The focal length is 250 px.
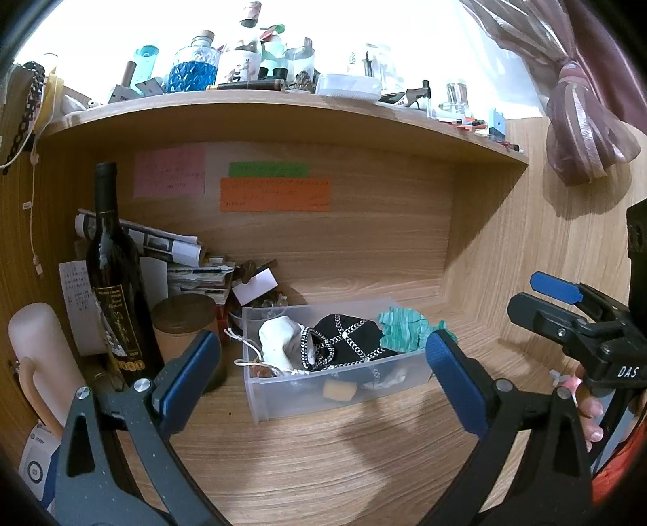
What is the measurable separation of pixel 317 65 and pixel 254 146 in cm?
19.7

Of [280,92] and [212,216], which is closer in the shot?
[280,92]

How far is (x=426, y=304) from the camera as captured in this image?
1.850ft

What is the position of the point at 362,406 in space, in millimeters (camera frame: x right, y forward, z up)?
(51, 277, -185)

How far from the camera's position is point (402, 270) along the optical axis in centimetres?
56.1

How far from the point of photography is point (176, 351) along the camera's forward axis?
0.236m

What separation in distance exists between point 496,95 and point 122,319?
791 mm

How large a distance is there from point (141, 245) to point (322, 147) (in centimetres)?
34.8

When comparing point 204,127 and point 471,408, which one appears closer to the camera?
point 471,408

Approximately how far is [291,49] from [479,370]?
419mm

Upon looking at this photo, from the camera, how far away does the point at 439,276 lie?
598 mm

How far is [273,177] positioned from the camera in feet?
1.382

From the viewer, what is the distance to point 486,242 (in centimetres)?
44.9

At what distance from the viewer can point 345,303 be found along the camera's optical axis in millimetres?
411

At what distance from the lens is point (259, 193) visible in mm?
423

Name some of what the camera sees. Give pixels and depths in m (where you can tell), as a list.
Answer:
- dark wine bottle (117,279): 0.194 m
- cream drawstring bag (279,343): 0.253 m
- clear plastic bin (336,394)
- black pouch (347,343): 0.314 m
- wooden desk (324,465): 0.190 m
- crumpled teal-green cloth (404,329): 0.297 m

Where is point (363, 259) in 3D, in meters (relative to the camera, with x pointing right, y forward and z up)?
(0.087, 0.523, 0.005)
